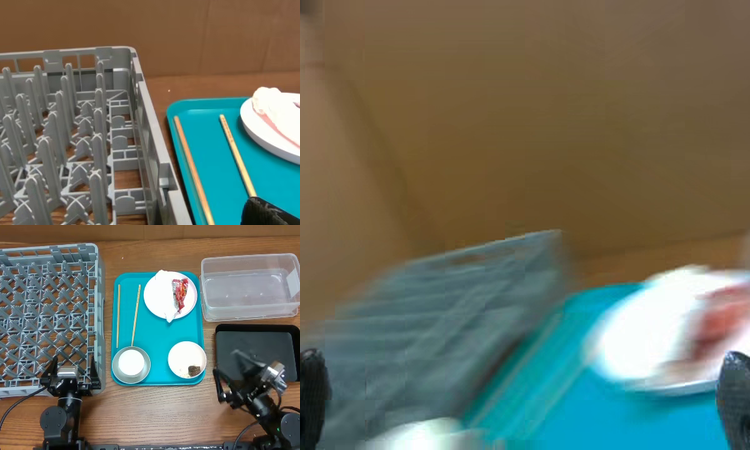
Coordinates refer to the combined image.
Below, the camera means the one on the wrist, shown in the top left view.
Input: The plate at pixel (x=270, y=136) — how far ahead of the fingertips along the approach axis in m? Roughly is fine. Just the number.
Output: 0.24
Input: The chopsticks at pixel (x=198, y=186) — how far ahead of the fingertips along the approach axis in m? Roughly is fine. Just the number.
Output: 0.18
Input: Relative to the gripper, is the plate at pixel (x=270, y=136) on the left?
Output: no
